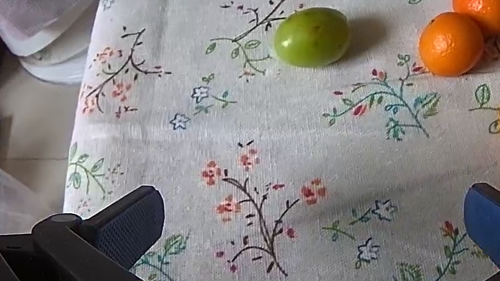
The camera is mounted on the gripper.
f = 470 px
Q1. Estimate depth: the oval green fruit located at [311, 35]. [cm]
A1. ~20.1 cm.

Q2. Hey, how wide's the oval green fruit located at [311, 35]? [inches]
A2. ~1.4 in.

